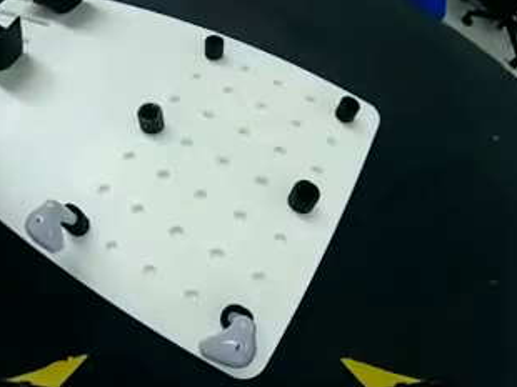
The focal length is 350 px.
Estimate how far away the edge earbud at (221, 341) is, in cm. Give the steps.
True size ≈ 1.7 cm
Endpoints: (202, 341), (255, 341)
Size in the image = 255 − 202 = 53 px
Depth = focal length × true size / size in the image = 350 × 1.7 / 53 = 11.2 cm
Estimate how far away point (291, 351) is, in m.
0.143
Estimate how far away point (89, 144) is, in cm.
16.3
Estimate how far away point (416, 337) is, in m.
0.145
